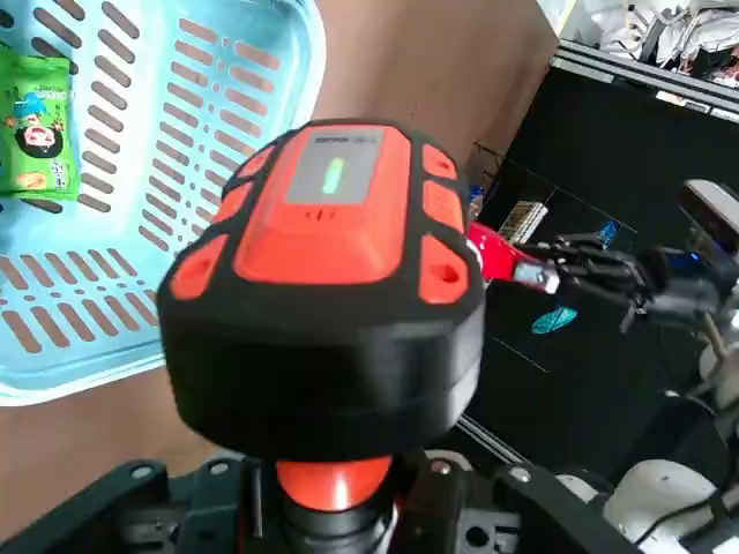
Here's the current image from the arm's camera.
Guess how far the scanner at column 329, row 248 is from the lens. Tell me briefly.
Answer: Somewhere near 8.1 cm.
Give the depth of the spot at pixel column 99, row 99 relative to the camera. Tell me briefly.
Answer: Looks like 40.5 cm.
is the spot at pixel column 365, row 274 nearer to camera compared to the spot at pixel column 79, row 471
Answer: Yep.
is the spot at pixel column 550, row 90 nearer to camera compared to the spot at pixel column 395, row 157
Answer: Nope.
How much distance separates the camera from the spot at pixel column 217, row 503? Tell me briefly.
Answer: Approximately 9.4 cm.
Is the spot at pixel column 366, row 499 nearer than 6 cm to the camera or not?
Answer: Nope.
